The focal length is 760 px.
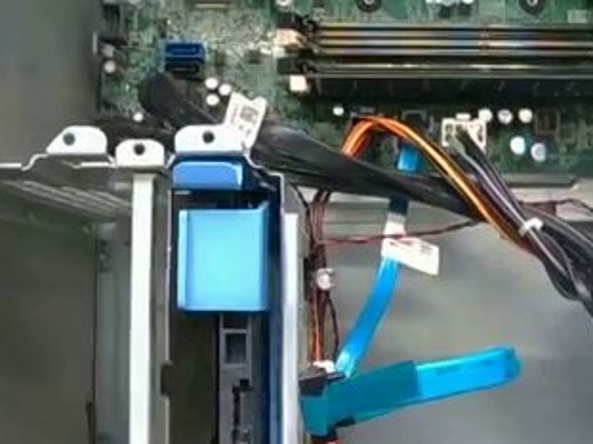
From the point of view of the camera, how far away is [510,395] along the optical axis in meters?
0.341

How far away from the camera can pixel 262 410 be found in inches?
8.07

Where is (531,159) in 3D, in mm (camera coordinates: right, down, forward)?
(106, -28, 332)

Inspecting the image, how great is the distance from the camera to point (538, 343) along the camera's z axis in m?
0.342

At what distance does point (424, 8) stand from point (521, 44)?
1.87 inches

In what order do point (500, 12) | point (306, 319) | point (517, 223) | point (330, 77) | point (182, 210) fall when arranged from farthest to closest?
point (500, 12)
point (330, 77)
point (517, 223)
point (306, 319)
point (182, 210)

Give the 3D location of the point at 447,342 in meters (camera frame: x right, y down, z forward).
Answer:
(0.070, 0.056, 0.346)

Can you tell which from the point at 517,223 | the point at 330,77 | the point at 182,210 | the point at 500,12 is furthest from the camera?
the point at 500,12

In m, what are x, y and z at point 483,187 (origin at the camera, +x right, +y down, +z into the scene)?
(0.071, -0.013, 0.282)

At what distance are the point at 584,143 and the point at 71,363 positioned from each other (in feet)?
0.792

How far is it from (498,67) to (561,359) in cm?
13.7

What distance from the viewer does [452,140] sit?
0.309 m

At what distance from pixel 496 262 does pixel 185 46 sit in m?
0.172

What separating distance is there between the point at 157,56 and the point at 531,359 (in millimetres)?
220

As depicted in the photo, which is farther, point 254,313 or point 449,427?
point 449,427

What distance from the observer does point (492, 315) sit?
346 millimetres

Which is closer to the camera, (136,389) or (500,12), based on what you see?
(136,389)

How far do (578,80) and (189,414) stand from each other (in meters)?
0.211

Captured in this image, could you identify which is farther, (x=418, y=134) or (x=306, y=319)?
(x=418, y=134)

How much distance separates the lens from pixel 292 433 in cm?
20.3

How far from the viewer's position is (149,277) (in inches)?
7.94

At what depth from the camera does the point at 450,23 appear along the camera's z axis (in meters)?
0.332

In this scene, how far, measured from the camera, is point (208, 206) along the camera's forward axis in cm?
20.3
